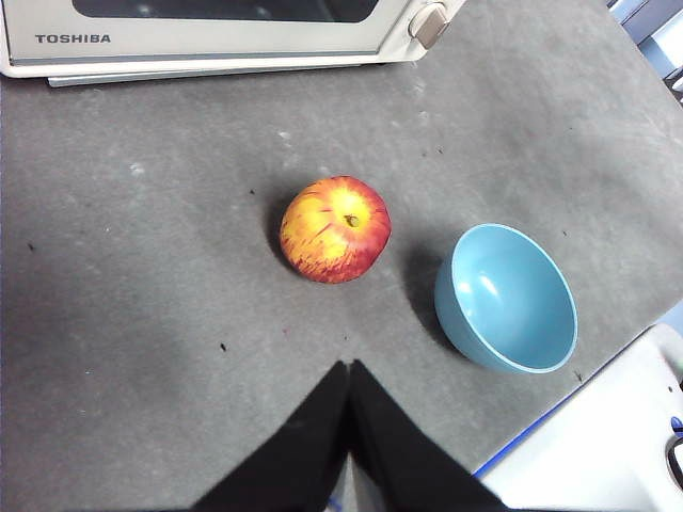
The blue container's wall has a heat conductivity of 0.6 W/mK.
Please tell me the depth of the apple at (336, 228) as seen from the camera. Round it. Answer: About 32 cm
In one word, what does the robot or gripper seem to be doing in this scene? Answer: Tidying
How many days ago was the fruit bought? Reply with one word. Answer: Unknown
I need to know which is nearer the camera, the surface at (495, 358) or the surface at (34, 282). Answer: The surface at (34, 282)
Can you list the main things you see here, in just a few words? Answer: Apple, blue bowl, Toshiba appliance, grey surface, white sink, dark gripper
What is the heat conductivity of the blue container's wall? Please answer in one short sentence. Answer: Its heat conductivity is 0.6 W/mK.
